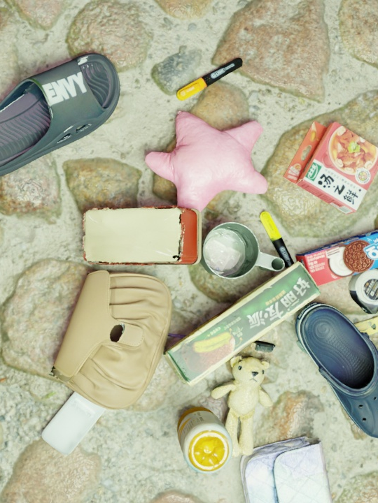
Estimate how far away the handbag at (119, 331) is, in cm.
94.7
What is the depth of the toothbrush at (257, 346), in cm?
102.3
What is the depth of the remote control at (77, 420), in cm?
98.3
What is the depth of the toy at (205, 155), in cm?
100.2
